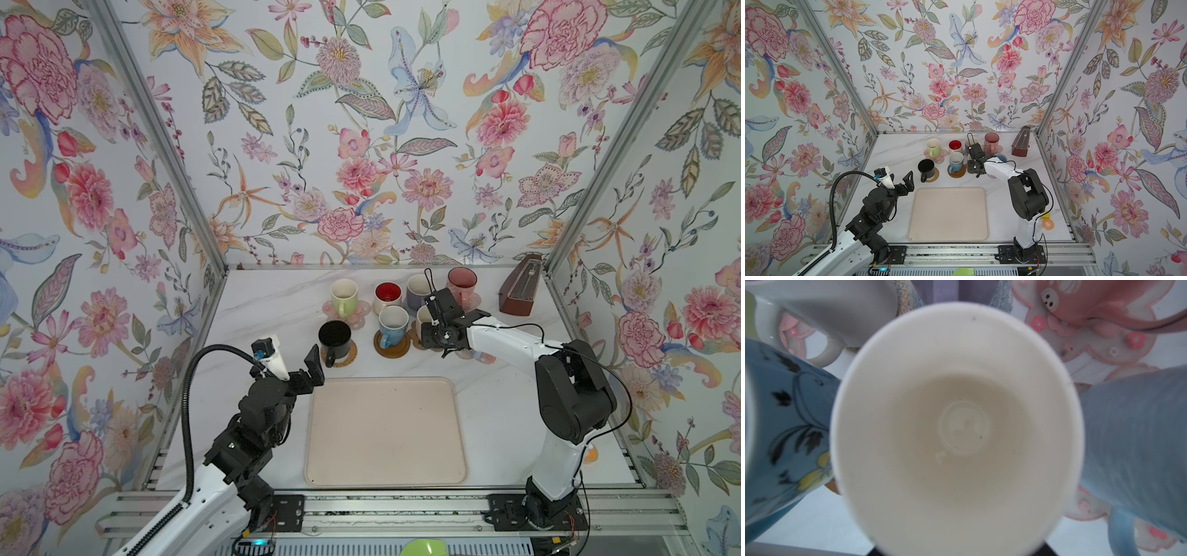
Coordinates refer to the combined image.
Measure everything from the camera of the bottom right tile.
- Could you check which is nearer to the camera, the spot at pixel [815, 487] or the spot at pixel [910, 307]? Reply in plain English.
- The spot at pixel [815, 487] is nearer.
- Does the gap between the lens and the spot at pixel [1084, 543] exceed 9 in?
- no
- depth from camera for the spot at pixel [1117, 419]
Reply in plain English.
- Its depth is about 4 in.
- Give the depth of the spot at pixel [1075, 544] relative to the camera. Reply in plain English.
- Approximately 6 in.
- Tell me the distance between the spot at pixel [815, 487] and the spot at pixel [1127, 333]. Reply in plain English.
- ~11 in
